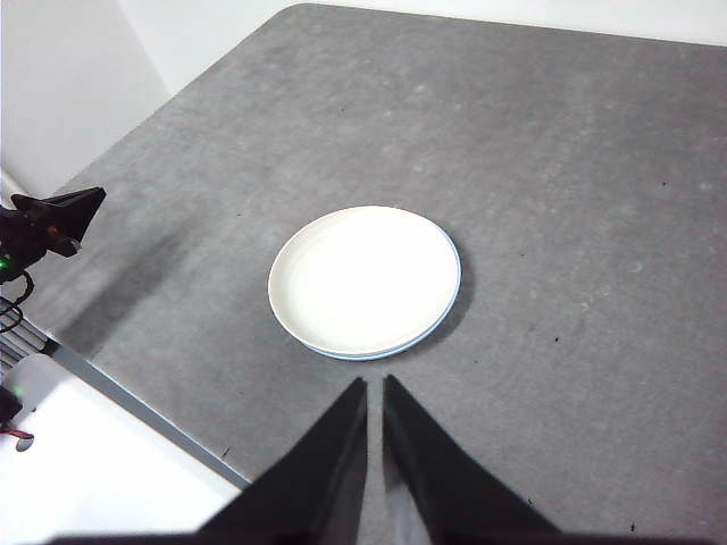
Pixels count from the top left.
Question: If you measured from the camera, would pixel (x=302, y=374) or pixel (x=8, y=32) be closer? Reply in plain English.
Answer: Pixel (x=302, y=374) is closer to the camera.

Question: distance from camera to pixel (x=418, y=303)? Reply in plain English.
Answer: About 53.2 cm from the camera.

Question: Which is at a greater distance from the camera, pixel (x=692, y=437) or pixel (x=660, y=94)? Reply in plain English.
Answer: Pixel (x=660, y=94) is the farther one.

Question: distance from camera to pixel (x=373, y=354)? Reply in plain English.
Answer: It's about 49.8 cm away.

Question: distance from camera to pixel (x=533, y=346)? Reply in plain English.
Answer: Maybe 48.4 cm.

